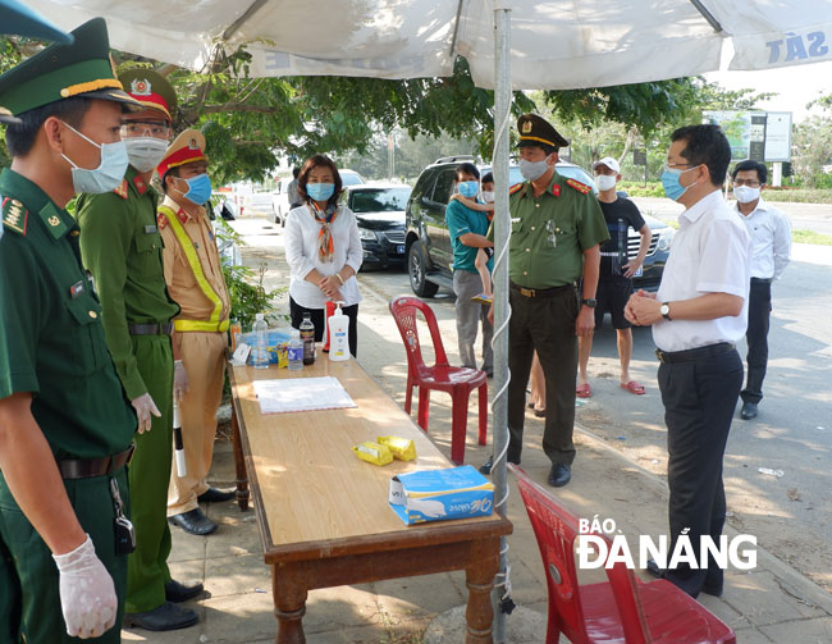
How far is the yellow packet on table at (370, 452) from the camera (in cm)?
267.4
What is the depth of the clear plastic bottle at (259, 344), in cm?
397.5
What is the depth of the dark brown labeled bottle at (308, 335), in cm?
403.9
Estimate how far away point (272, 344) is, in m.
4.113
